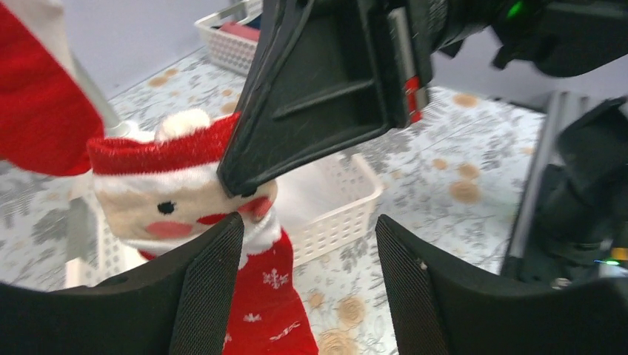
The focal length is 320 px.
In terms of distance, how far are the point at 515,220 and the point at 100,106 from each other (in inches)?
22.66

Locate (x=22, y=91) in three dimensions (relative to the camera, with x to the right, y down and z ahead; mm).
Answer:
(-221, -68, 238)

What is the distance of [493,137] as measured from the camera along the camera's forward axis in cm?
48.8

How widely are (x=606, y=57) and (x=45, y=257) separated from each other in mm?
553

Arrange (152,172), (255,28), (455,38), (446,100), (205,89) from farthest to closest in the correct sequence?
(255,28) → (205,89) → (446,100) → (455,38) → (152,172)

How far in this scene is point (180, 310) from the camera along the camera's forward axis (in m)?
0.08

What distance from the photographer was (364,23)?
0.13 m

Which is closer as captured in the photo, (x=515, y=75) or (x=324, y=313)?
(x=324, y=313)

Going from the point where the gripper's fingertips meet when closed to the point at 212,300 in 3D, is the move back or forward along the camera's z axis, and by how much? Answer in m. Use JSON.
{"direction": "back", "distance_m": 0.044}

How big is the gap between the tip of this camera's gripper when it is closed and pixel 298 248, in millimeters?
183

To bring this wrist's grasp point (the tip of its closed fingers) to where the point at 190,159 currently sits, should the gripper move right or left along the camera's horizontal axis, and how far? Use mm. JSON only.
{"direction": "left", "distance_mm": 47}

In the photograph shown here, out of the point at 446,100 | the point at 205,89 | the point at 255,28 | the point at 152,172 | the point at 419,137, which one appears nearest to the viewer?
the point at 152,172

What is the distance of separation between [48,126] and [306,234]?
239 mm

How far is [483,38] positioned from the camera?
0.57 m

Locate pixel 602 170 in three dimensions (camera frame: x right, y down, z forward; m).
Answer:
(0.243, -0.009, 0.266)

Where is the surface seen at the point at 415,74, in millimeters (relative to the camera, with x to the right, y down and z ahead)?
(45, -48, 142)

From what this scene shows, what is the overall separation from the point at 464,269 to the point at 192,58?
761 mm

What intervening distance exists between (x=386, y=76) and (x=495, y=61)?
0.353 feet

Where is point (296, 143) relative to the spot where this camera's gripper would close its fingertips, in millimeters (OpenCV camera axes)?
(-6, -35, -10)

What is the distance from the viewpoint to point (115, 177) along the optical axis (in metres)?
0.12

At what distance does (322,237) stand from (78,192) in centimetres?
26.3

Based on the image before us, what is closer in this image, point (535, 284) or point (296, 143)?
point (296, 143)

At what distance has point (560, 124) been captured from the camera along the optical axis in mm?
502

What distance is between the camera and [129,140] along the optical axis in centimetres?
12.5

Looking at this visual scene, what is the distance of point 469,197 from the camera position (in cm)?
41.3

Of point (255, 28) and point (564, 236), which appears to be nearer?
point (564, 236)

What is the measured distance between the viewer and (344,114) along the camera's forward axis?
0.493 ft
